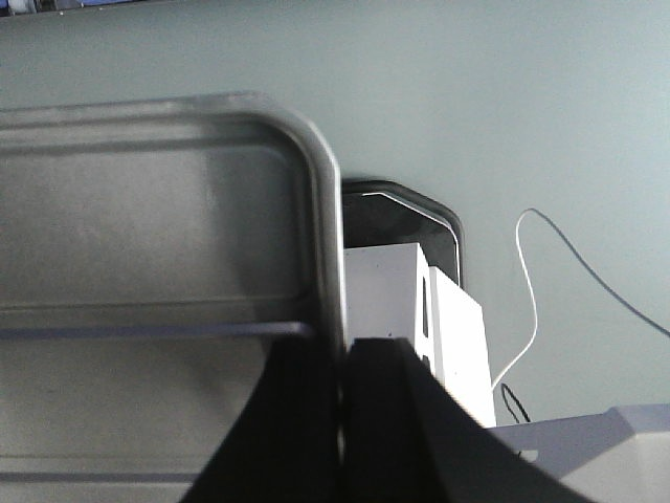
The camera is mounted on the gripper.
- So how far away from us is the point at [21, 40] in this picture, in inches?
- Roughly 43.4 inches.
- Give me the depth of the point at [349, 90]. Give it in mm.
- Roughly 935 millimetres.
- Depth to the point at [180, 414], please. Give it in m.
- Roughly 0.146 metres.
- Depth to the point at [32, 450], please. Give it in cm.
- Roughly 15.7 centimetres.
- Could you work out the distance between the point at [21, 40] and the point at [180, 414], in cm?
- Roughly 123.3 centimetres.
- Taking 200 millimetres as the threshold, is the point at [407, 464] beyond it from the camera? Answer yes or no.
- No.
